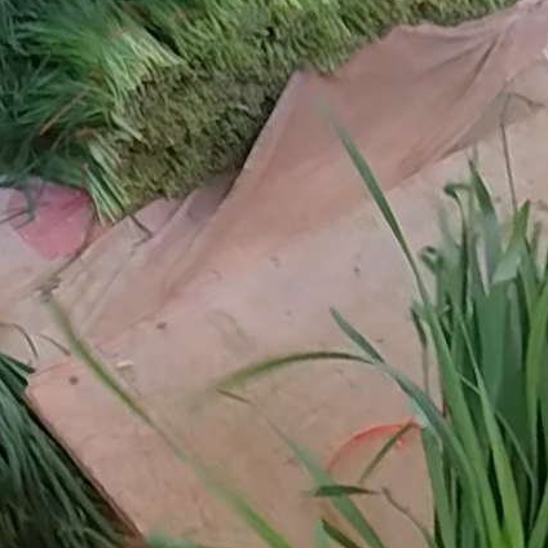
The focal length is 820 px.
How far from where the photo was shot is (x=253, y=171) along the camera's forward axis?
1336 millimetres

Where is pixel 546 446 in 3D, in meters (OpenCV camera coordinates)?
(0.107, 0.068, 0.331)

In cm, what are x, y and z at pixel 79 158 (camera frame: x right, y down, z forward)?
(-31.9, -19.0, 131.6)

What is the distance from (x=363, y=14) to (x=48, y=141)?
0.554 metres

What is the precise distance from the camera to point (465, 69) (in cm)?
157.8

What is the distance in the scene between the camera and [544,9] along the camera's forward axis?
1.707 meters

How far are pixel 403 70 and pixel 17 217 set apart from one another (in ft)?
2.365

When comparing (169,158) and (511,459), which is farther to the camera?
(169,158)

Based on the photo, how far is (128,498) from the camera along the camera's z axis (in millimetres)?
491

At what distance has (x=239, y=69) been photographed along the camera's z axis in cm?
126.5

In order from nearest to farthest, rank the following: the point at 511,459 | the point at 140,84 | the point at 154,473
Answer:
the point at 511,459
the point at 154,473
the point at 140,84

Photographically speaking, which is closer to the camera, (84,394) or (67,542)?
(84,394)

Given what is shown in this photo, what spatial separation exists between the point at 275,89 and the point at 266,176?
0.144 metres

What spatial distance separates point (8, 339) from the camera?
1.008 m

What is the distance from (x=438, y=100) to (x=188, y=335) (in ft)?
3.642

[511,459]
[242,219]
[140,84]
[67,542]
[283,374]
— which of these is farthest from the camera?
[242,219]

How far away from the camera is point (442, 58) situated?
1.507m

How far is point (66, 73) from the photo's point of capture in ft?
4.109

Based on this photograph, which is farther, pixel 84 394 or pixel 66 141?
pixel 66 141

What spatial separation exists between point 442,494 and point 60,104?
3.589 feet

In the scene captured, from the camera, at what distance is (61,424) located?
53.8cm

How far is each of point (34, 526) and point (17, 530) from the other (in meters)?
0.019

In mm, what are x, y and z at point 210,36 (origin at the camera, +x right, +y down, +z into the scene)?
(-96, -354, 1210)
